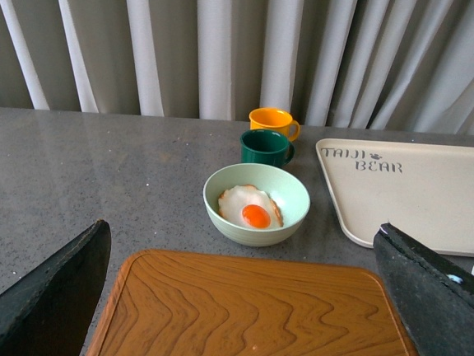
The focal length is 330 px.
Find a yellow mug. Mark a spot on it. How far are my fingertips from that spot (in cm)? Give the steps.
Where the fingertips would meet: pixel (238, 232), depth ~ 10.2 cm
Yellow mug: pixel (273, 119), depth ~ 61.3 cm
Forward = object depth - fingertip depth = 61.3 - 10.2 = 51.1 cm
Right of the fingertips ~ 11.0 cm
Down from the fingertips ~ -10.3 cm
Distance = sqrt(forward**2 + right**2 + down**2) = sqrt(51.1**2 + 11.0**2 + (-10.3)**2) = 53.3 cm
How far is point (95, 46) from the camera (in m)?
0.641
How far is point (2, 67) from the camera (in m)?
0.723
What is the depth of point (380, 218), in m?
0.456
